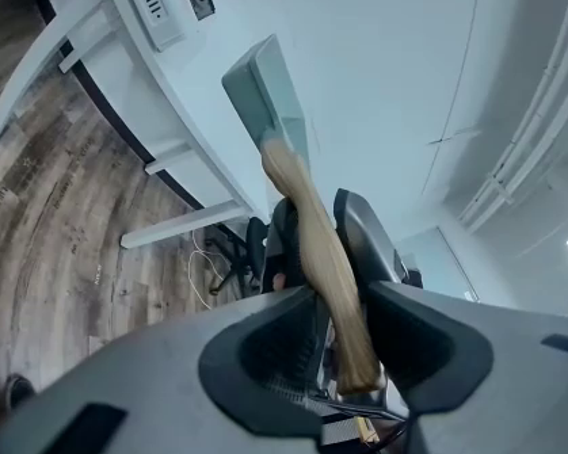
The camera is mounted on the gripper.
Of the spot at [453, 182] and the spot at [485, 21], which lies nearer to the camera?
Options: the spot at [453, 182] | the spot at [485, 21]
Answer: the spot at [485, 21]
Of the spot at [370, 180] and the spot at [465, 231], which lies nearer to the camera?
Options: the spot at [465, 231] | the spot at [370, 180]
Answer: the spot at [370, 180]
Of the spot at [326, 179] and the spot at [384, 12], which lies nearer to the camera?
Options: the spot at [326, 179] | the spot at [384, 12]
Answer: the spot at [384, 12]
How far from the spot at [326, 179] is the spot at [384, 12]?
Options: 0.3 m | 0.6 m | 1.2 m | 0.1 m
Answer: 1.2 m
From the spot at [453, 182], how far is the spot at [465, 231]?
Options: 0.7 m | 1.4 m
Answer: 0.7 m
Please determine how far apart the spot at [370, 180] and the spot at [475, 172] are.
Options: 1.7 m | 0.9 m
Answer: 1.7 m
Looking at this photo, what's the depth of the spot at [475, 172]?
Options: 7.8 m | 1.8 m | 16.1 m | 3.8 m
Answer: 1.8 m
